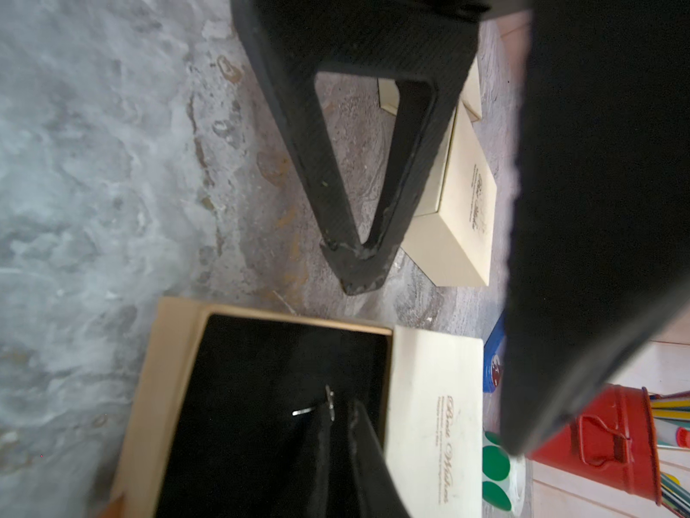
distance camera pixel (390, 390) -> I'd say 0.105 m.
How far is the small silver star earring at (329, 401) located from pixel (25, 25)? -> It's about 0.117 m.
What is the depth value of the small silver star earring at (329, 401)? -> Roughly 0.093 m.
